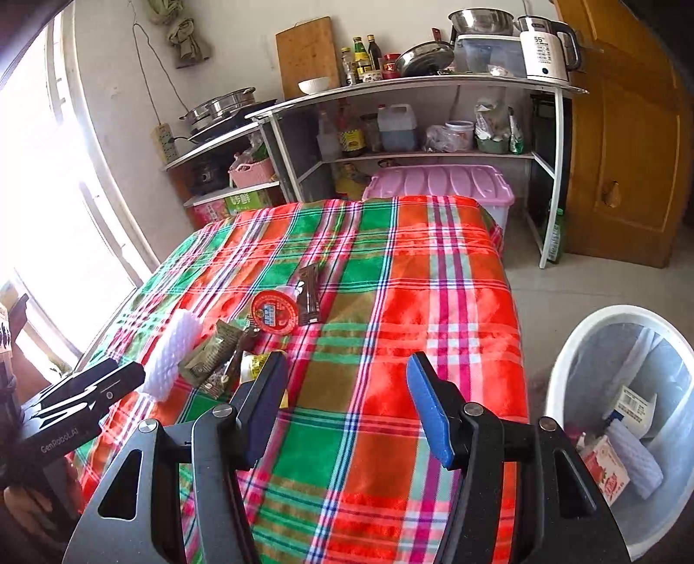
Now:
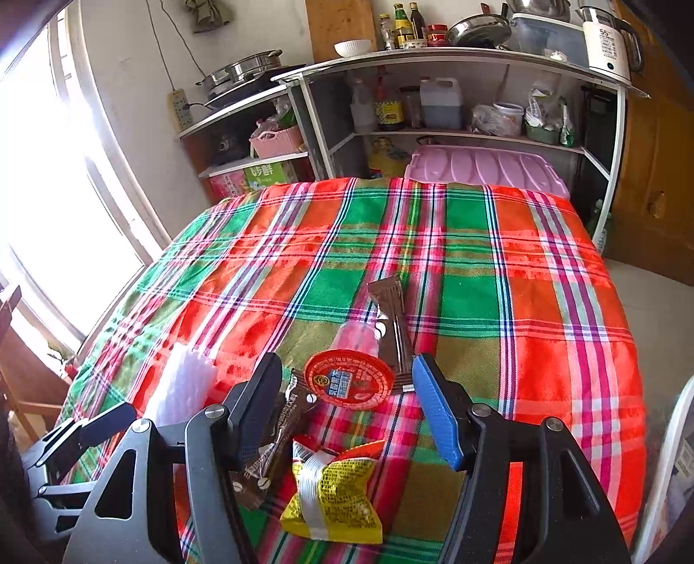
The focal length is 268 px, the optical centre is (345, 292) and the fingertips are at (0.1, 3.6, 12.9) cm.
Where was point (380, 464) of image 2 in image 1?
[292, 363]
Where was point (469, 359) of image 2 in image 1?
[355, 303]
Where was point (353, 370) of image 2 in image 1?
[275, 303]
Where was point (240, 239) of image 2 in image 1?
[220, 251]
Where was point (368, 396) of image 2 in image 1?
[286, 322]
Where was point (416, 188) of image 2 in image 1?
[342, 205]
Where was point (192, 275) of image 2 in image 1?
[186, 278]
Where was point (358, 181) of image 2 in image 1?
[303, 204]
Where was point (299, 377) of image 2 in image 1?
[251, 319]
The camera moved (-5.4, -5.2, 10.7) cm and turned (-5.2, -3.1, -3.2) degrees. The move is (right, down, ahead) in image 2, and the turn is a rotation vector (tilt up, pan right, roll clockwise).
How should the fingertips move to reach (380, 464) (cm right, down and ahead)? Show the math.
Match in image 1: (292, 363)
Lens distortion: too large to triangulate
Estimated depth ≈ 11.8 cm
Right of the camera ≈ 1.8 cm
Down from the camera ≈ 9.0 cm
Offset = (right, down, depth) − fingertips = (1.8, 9.0, 11.8) − (0.1, 3.6, 12.9) = (1.7, 5.4, -1.1) cm
Between the fingers? no
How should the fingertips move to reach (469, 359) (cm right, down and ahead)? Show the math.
Match in image 1: (355, 303)
Lens distortion: too large to triangulate
Estimated depth ≈ 14.6 cm
Right of the camera ≈ 7.6 cm
Down from the camera ≈ 4.1 cm
Offset = (right, down, depth) − fingertips = (7.6, 4.1, 14.6) − (0.1, 3.6, 12.9) = (7.5, 0.5, 1.7) cm
Between the fingers? no
